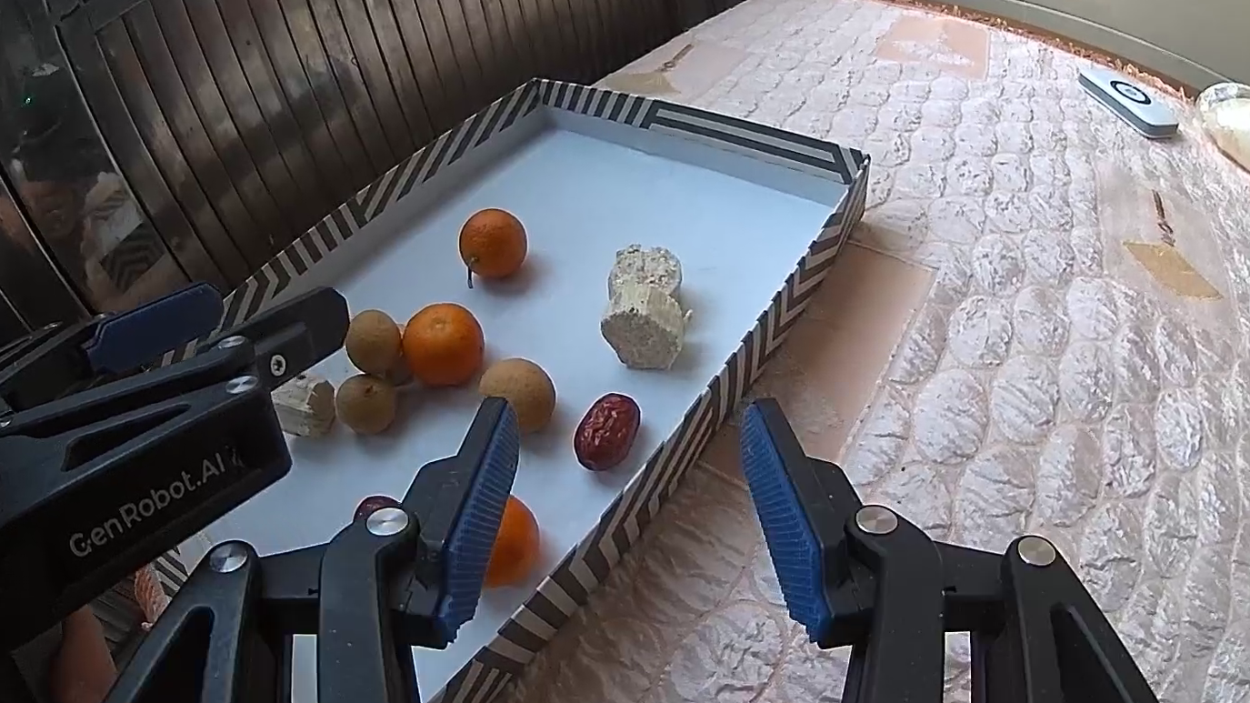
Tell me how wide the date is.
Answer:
2.0 centimeters
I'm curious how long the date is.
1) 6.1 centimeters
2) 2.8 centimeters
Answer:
2
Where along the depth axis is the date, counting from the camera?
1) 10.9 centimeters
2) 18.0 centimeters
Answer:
2
